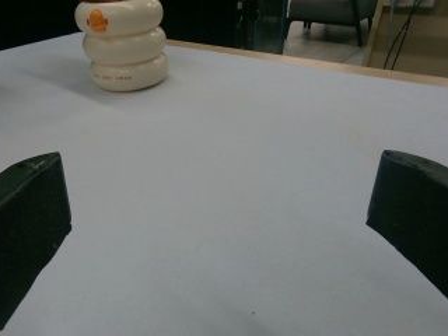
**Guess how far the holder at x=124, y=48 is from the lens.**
337 millimetres

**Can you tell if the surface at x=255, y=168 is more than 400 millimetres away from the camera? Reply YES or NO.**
NO

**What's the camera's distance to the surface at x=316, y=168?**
237 millimetres

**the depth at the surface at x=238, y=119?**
306 millimetres

